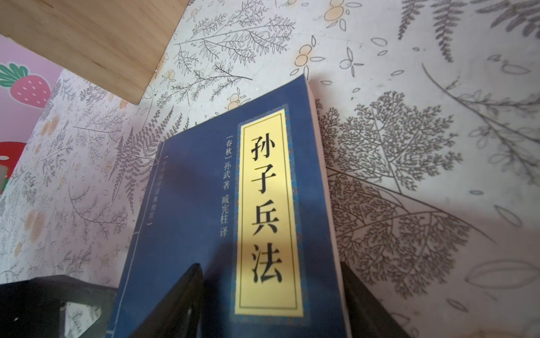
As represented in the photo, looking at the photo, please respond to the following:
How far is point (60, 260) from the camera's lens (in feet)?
0.749

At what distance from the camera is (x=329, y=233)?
0.082 meters

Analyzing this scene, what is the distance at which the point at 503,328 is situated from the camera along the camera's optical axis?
7.4 cm

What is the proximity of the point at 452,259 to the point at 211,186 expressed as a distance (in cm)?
11.6

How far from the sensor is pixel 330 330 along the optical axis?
0.235 ft

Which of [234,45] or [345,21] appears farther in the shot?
[234,45]

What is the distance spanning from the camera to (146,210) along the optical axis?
0.141 meters

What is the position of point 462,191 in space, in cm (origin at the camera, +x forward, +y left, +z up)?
(8.6, -8.1, -0.8)

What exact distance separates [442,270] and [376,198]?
0.114 ft

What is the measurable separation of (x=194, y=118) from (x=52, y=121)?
0.392 meters

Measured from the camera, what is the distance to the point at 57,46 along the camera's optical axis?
17.1 centimetres

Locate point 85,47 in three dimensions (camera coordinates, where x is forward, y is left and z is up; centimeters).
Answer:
(18.4, 17.3, 10.7)

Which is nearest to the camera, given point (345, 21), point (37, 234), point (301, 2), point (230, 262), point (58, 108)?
point (230, 262)

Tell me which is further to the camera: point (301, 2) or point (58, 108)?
point (58, 108)

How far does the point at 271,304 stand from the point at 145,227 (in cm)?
9.9

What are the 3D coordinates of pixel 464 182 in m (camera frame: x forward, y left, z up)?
(0.087, -0.082, -0.005)

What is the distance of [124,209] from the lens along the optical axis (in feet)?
0.638

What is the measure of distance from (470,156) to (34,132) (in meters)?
0.651

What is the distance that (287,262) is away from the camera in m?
0.086

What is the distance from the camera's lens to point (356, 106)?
0.378 ft

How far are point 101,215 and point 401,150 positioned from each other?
269mm

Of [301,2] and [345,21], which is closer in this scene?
[345,21]

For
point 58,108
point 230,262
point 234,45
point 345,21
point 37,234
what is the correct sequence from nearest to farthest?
point 230,262 < point 345,21 < point 234,45 < point 37,234 < point 58,108
